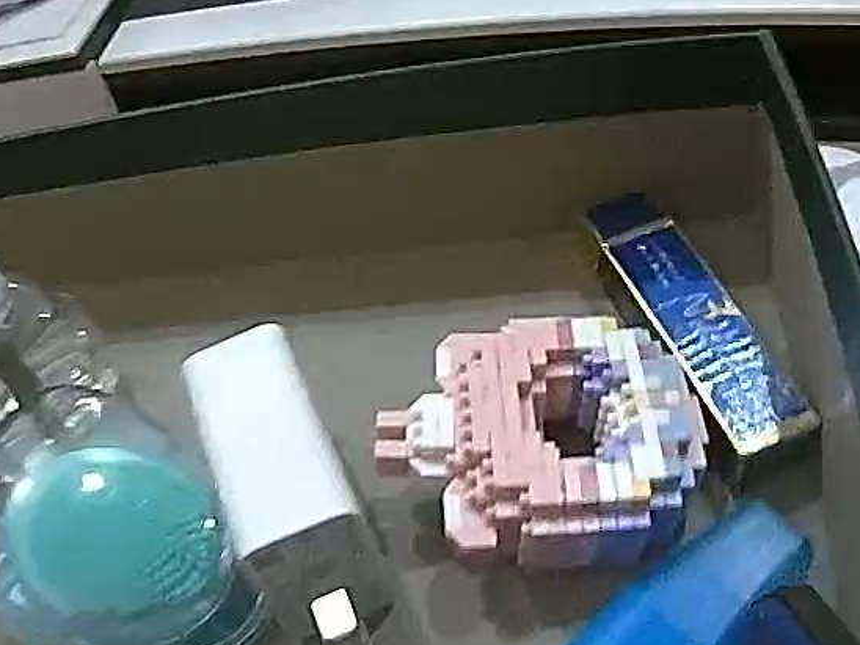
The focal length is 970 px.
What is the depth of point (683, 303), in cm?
20.0
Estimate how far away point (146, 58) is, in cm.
97.7
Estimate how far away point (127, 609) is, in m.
0.183
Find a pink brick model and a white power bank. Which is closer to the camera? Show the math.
Pink brick model: pixel (532, 388), depth ≈ 18.6 cm
White power bank: pixel (306, 537), depth ≈ 16.4 cm
Comparison: 16.4 < 18.6
Answer: white power bank
